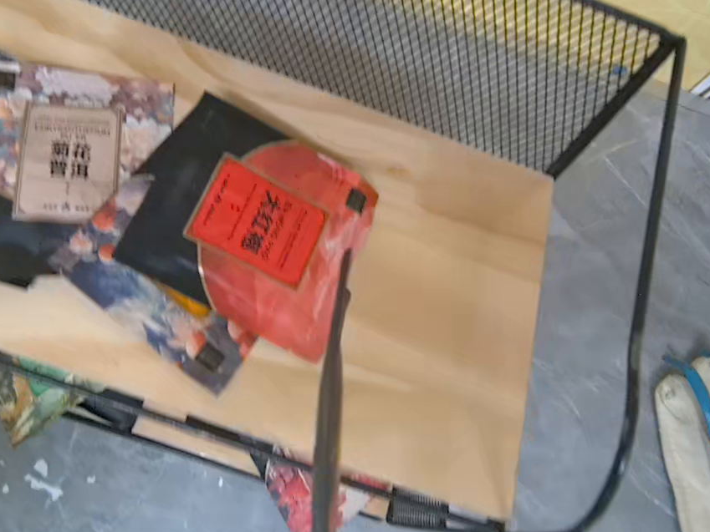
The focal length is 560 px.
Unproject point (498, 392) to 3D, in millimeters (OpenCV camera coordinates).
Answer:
(59, 49, 242)

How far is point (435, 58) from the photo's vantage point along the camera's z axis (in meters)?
0.51

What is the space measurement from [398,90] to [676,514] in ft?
1.21

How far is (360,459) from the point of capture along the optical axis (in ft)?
0.71

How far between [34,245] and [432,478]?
175 mm

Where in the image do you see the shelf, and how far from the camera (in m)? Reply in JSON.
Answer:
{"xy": [357, 12], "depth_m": 0.507}

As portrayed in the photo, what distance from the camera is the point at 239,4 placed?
1.571 ft

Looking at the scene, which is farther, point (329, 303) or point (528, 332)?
point (528, 332)

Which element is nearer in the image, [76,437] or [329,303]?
[329,303]

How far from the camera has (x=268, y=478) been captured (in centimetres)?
34.4

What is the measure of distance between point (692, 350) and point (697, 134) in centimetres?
20.1

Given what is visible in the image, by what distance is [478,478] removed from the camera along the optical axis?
0.746 feet

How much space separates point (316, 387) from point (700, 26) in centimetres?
50.5

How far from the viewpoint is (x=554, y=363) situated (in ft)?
1.45

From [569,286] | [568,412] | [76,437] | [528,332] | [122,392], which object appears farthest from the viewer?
[569,286]

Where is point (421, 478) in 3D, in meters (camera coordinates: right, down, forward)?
(0.025, 0.077, 0.222)

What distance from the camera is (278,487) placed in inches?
13.34

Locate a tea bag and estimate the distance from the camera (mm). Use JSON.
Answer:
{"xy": [298, 311], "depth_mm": 228}

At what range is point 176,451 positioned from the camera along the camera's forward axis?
352 mm
